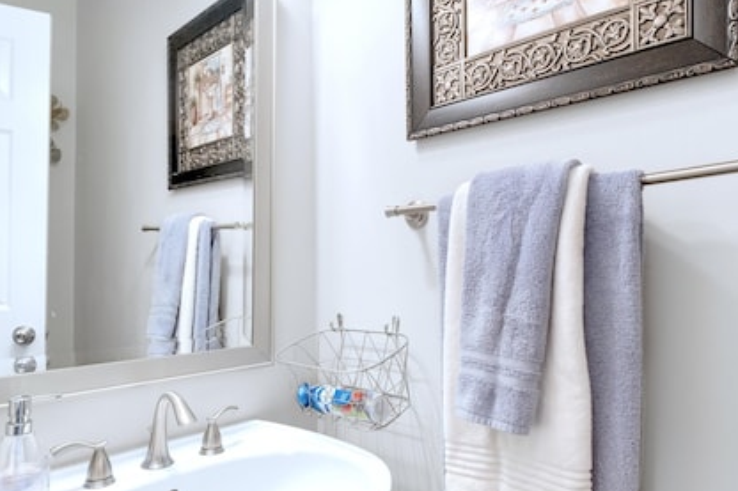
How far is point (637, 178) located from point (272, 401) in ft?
2.99

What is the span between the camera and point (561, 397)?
0.74 meters

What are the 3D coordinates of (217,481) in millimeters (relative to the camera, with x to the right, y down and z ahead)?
(-287, 448, 932)

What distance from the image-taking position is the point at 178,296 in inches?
43.1

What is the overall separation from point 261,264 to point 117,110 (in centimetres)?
44

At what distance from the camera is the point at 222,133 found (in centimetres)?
119

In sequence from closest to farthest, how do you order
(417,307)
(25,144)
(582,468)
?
(582,468), (25,144), (417,307)

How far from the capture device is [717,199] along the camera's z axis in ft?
2.46

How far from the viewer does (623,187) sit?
0.74m

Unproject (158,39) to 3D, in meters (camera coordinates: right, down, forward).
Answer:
(-0.45, -0.44, 1.11)

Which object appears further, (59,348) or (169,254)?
(169,254)

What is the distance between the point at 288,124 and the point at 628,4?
2.54 ft

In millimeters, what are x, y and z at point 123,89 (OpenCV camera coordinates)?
(-503, -317, 1049)

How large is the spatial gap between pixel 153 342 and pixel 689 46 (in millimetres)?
1078

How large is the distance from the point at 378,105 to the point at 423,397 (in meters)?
0.66

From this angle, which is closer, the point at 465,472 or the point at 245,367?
the point at 465,472

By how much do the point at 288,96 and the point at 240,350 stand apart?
0.64m

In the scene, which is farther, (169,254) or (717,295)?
(169,254)

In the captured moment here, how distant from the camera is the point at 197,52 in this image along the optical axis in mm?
1173

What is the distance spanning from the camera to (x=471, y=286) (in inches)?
32.9

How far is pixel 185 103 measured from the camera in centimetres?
115

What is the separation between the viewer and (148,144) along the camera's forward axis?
108 cm

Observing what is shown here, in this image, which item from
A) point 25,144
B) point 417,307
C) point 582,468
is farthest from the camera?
point 417,307
